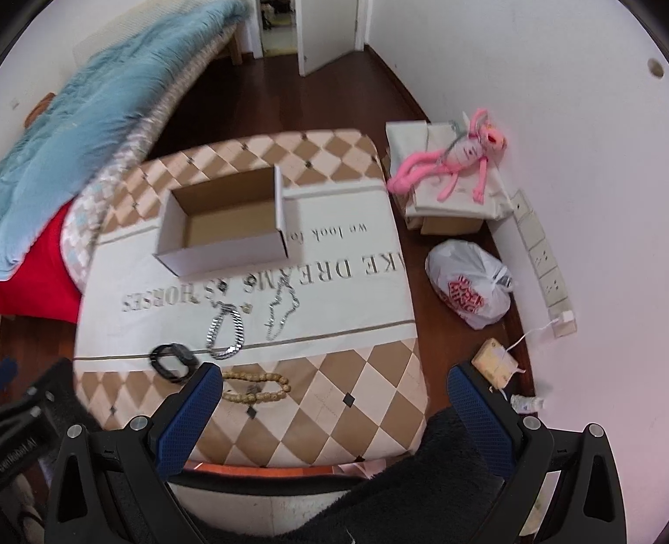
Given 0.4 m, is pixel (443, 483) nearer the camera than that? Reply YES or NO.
YES
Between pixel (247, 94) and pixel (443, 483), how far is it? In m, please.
They're about 1.955 m apart.
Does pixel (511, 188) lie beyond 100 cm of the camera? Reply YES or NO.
NO
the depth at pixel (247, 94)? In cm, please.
Maybe 140.0 cm.
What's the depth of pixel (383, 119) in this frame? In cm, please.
127.3 cm.
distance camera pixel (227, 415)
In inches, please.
Somewhere near 11.3 in.
